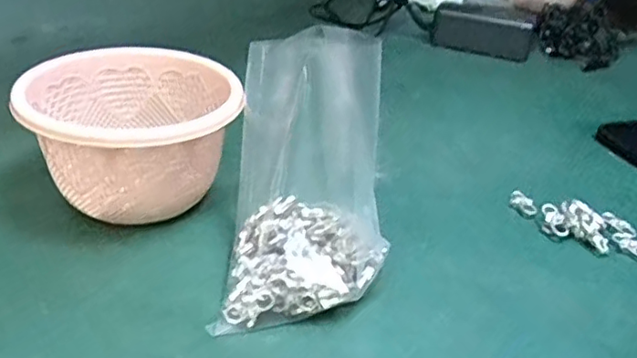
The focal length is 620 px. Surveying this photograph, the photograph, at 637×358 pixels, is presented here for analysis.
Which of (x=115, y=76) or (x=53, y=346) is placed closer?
(x=53, y=346)

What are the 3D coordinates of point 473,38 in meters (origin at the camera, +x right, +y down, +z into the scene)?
(0.211, -0.191, 0.843)

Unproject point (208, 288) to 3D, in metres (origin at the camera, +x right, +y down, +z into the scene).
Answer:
(-0.068, 0.067, 0.380)

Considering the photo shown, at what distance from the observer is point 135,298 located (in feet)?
1.21

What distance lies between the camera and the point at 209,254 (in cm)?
40.4

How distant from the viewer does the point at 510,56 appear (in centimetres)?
79.3

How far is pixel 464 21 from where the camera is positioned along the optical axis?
84.6cm

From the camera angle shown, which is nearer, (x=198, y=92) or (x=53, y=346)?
(x=53, y=346)

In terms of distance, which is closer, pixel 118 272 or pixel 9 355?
pixel 9 355

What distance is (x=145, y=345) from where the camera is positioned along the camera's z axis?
0.34 m

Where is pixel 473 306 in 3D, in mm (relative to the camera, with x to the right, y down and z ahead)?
(98, 80, 391)

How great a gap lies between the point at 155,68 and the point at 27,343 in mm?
234

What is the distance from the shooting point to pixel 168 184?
0.40m

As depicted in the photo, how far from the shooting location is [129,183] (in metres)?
0.39

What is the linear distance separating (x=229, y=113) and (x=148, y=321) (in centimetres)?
14.2

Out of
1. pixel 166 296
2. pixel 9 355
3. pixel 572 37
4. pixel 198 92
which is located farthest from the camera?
pixel 572 37

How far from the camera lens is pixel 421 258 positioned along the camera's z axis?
432 millimetres

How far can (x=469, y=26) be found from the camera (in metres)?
0.84

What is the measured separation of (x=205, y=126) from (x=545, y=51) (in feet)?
1.89

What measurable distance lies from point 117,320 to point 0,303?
0.215ft

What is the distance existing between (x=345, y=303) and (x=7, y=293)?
19.5 cm

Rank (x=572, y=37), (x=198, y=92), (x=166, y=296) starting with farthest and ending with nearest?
(x=572, y=37), (x=198, y=92), (x=166, y=296)

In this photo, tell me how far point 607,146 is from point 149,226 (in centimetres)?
43.3
